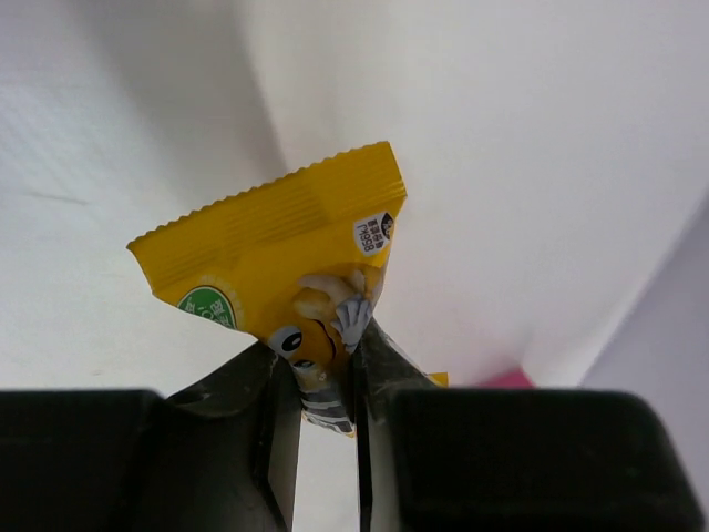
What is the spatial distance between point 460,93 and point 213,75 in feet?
0.346

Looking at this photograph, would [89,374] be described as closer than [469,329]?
Yes

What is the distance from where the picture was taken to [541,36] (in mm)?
186

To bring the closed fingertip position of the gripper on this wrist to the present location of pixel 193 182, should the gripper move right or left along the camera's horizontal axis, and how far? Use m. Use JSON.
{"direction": "left", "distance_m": 0.050}

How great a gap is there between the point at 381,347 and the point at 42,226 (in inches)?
4.72

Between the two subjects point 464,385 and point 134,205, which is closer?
point 134,205

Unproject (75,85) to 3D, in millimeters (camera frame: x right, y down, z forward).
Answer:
(-76, -52, 120)

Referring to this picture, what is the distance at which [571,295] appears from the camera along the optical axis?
1.394 ft

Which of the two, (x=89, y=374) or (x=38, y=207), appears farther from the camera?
(x=89, y=374)

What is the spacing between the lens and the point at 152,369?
0.216 m

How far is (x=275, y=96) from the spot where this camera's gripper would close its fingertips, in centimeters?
7.9

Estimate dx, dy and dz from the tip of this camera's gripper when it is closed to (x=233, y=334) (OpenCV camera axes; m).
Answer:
(-0.053, 0.016, 0.076)

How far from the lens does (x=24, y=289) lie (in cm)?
15.5

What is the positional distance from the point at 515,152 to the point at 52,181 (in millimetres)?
210

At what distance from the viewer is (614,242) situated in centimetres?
38.4

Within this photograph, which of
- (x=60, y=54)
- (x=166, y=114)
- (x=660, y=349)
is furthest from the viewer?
(x=660, y=349)

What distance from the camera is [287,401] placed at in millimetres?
71

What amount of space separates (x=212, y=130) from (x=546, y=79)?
0.519ft

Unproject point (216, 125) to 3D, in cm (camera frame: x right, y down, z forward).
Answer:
(-4.4, -4.9, 14.7)

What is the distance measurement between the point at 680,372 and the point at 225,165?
2.007ft

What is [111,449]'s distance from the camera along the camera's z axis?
0.031 meters

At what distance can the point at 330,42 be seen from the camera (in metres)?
0.146

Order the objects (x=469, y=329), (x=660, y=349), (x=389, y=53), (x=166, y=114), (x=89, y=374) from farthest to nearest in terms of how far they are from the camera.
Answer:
(x=660, y=349) → (x=469, y=329) → (x=89, y=374) → (x=389, y=53) → (x=166, y=114)

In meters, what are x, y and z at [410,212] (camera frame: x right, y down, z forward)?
(0.033, -0.030, 0.226)

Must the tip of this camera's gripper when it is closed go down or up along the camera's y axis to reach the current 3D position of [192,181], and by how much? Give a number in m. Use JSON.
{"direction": "up", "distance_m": 0.049}

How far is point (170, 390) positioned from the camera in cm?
23.4
